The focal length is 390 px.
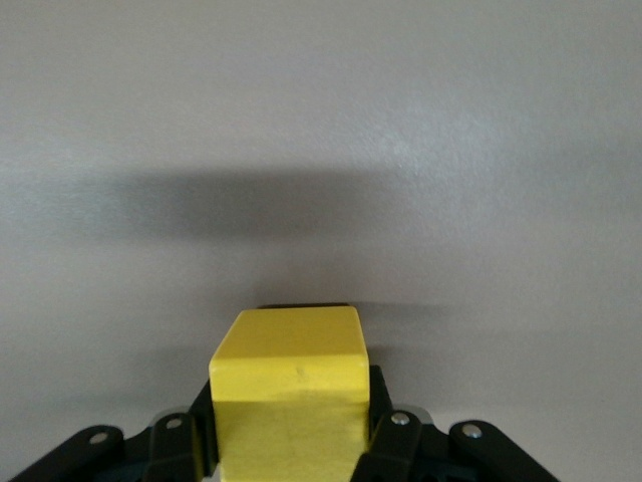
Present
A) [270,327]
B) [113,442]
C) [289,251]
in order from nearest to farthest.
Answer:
1. [113,442]
2. [270,327]
3. [289,251]

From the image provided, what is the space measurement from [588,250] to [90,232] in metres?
0.211

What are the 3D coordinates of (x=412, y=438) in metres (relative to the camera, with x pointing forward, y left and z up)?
(0.105, -0.024, -0.053)

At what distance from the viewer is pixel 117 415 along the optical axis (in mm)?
178

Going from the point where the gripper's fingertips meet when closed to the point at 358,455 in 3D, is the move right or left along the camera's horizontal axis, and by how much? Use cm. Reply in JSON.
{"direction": "right", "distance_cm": 2.2}

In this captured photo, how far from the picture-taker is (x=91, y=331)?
17.3cm

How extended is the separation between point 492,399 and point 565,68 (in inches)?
5.53

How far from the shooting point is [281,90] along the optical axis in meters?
0.156

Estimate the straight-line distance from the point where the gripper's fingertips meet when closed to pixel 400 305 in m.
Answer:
0.055

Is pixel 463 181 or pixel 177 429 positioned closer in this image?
pixel 177 429

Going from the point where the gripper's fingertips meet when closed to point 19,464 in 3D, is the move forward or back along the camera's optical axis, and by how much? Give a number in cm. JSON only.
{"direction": "forward", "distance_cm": 1.9}

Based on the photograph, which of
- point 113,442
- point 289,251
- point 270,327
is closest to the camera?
point 113,442

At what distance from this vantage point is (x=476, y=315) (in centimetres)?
16.6

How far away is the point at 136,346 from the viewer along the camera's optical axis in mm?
173

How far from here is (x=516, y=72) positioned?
0.497 feet

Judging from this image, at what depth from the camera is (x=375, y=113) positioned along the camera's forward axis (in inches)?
6.12

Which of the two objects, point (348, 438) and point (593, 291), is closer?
point (348, 438)

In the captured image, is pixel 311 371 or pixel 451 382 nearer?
pixel 311 371

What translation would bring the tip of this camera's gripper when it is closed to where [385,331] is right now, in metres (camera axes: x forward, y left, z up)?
(0.004, -0.038, 0.021)

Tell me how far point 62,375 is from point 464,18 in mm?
230

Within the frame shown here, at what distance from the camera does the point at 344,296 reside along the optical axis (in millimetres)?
167

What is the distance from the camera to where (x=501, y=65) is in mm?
151

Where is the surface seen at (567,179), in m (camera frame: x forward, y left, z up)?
(0.157, -0.099, 0.026)

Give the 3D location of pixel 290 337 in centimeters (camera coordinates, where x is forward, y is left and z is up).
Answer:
(13.4, 1.1, -3.3)

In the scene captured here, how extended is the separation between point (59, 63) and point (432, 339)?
0.634ft

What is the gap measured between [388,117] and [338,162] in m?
0.027

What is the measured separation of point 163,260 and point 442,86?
0.136 metres
